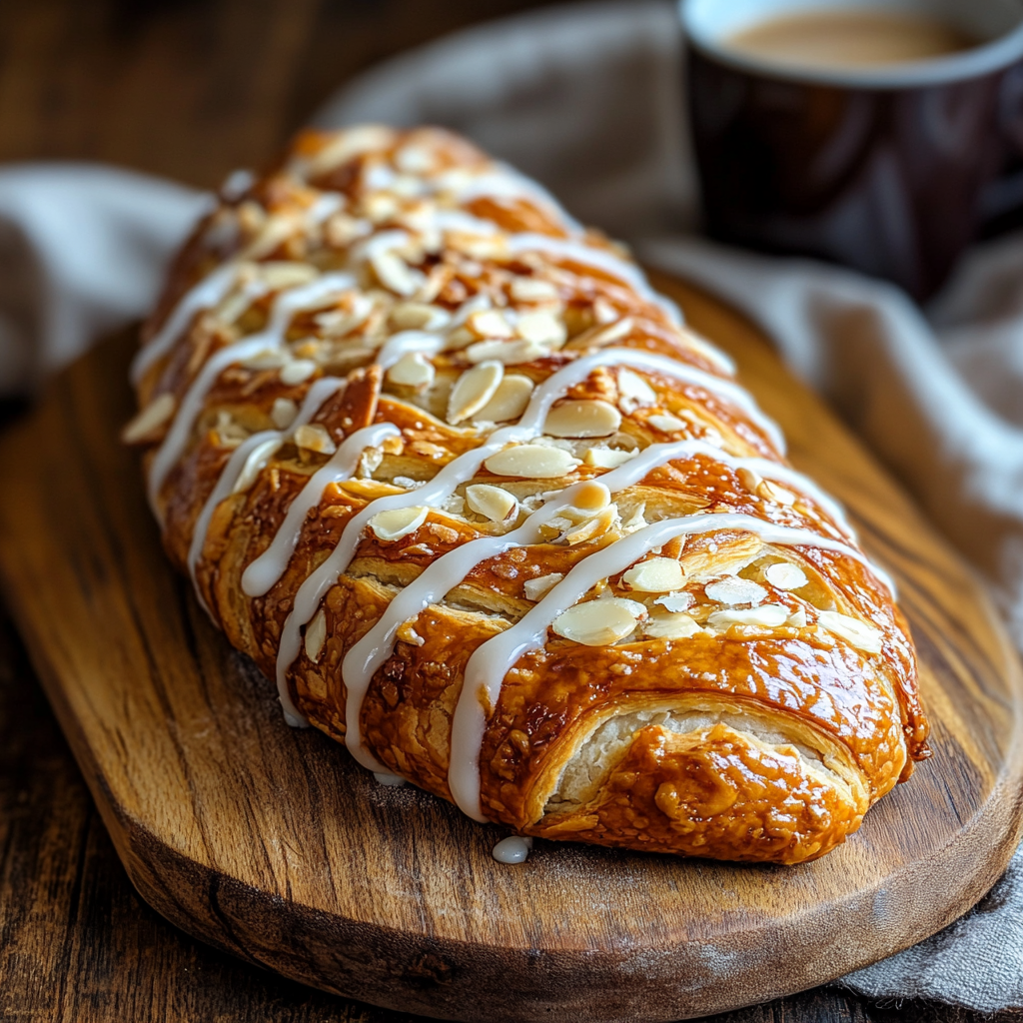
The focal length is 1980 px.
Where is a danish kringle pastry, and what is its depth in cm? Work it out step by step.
Position in the image: (512, 513)
Endpoints: (194, 238), (856, 820)
Apparent size = √((856 − 194)² + (820 − 238)²) = 881 px
True size ≈ 17.6 cm
Distance from the camera = focal length × true size ÷ apparent size = 1980 × 17.6 ÷ 881 = 39.6 cm
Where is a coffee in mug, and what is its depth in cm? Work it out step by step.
Position in the image: (849, 39)
Endpoints: (724, 41), (976, 39)
Apparent size = √((976 − 724)² + (41 − 39)²) = 252 px
True size ≈ 7.3 cm
Distance from the camera = focal length × true size ÷ apparent size = 1980 × 7.3 ÷ 252 = 57.4 cm
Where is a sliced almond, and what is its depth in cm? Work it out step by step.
Position in the image: (531, 463)
Endpoints: (485, 462), (578, 463)
Apparent size = √((578 − 485)² + (463 − 462)²) = 93 px
True size ≈ 1.9 cm
Distance from the camera = focal length × true size ÷ apparent size = 1980 × 1.9 ÷ 93 = 40.5 cm
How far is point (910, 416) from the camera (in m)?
0.520
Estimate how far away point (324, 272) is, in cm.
47.7
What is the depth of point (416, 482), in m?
0.404
